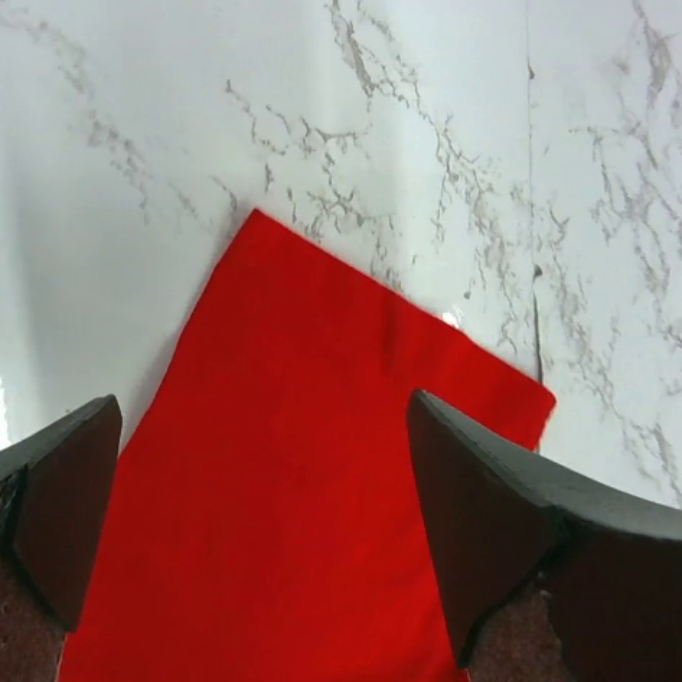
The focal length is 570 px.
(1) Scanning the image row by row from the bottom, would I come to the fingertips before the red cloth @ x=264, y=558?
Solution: no
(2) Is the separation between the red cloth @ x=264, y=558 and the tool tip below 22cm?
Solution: yes
